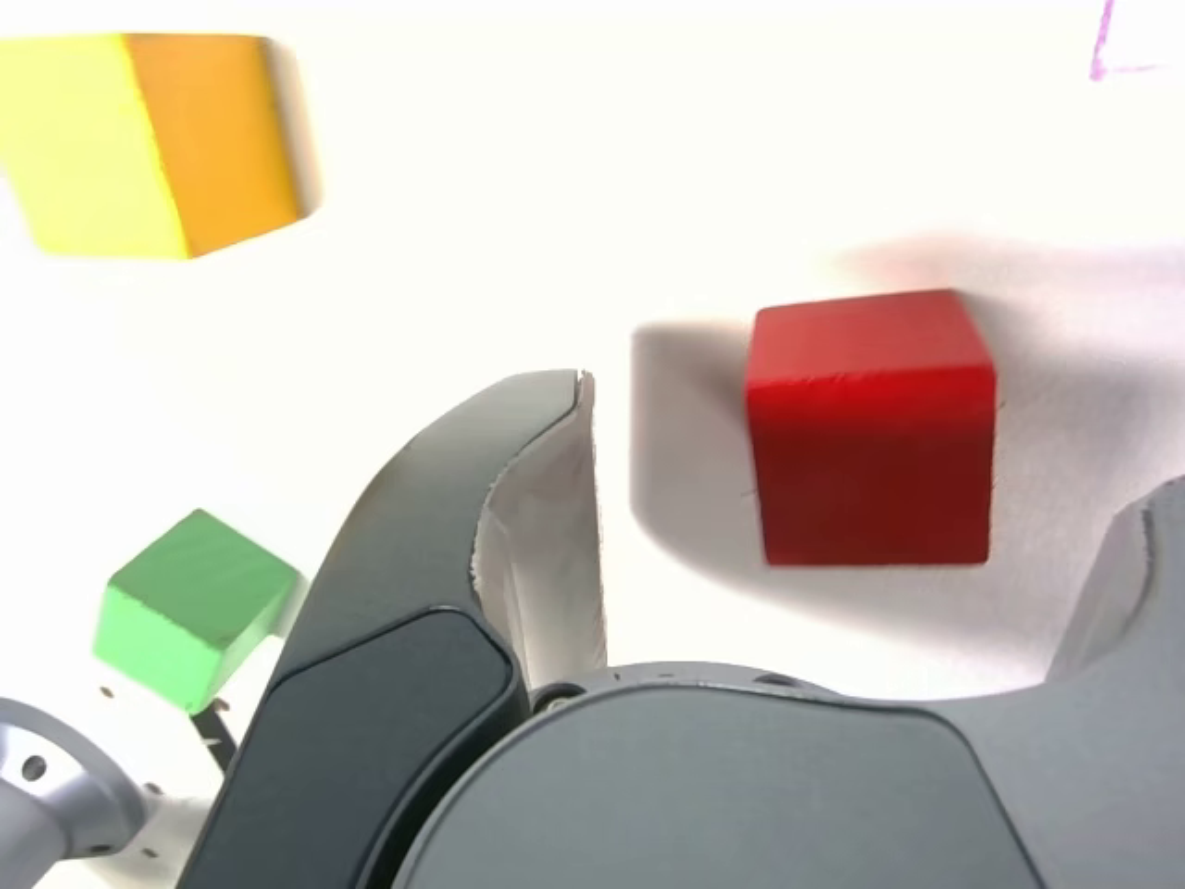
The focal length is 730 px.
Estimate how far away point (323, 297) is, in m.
0.19
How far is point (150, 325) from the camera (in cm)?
20.7
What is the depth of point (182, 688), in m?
0.22
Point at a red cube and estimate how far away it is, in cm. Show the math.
Location: (873, 450)
Opposite edges: (748, 428), (995, 428)
Size in pixels = 995 - 748 = 247 px
Actual size ≈ 3.9 cm
Depth = focal length × actual size / size in pixels = 730 × 3.9 / 247 = 11.5 cm
